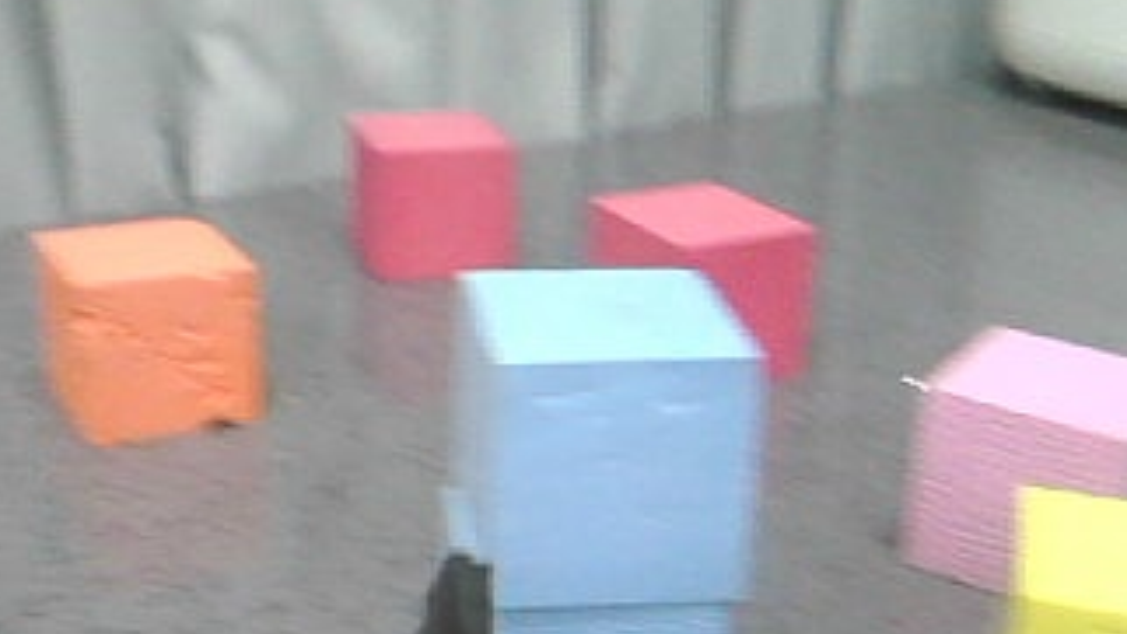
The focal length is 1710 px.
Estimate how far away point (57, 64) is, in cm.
79.3
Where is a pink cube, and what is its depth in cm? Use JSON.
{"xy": [1023, 408], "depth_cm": 49.4}
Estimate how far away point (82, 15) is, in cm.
78.7
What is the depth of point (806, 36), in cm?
104.8
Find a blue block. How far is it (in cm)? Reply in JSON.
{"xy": [603, 383], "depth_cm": 36.8}
